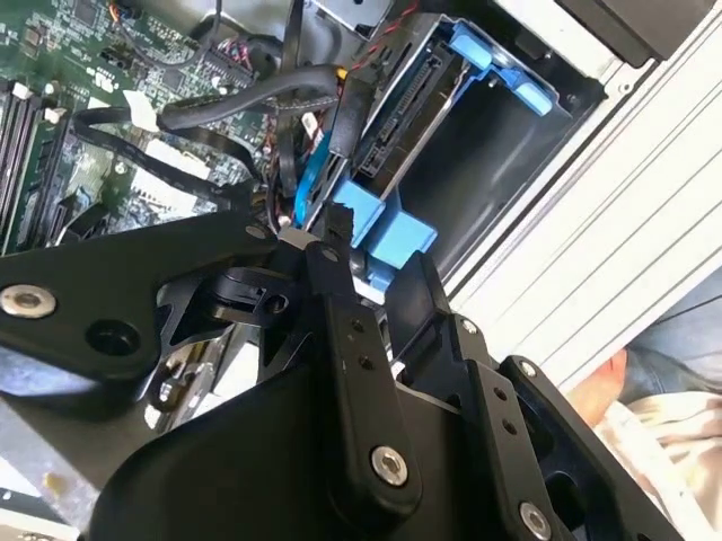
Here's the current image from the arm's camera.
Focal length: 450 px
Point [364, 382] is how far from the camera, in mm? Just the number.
77
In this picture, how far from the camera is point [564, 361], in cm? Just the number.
46.1
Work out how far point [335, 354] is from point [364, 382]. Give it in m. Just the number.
0.008
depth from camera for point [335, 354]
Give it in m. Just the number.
0.080
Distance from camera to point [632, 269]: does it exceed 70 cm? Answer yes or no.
no
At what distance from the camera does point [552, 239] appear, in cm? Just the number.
38.4
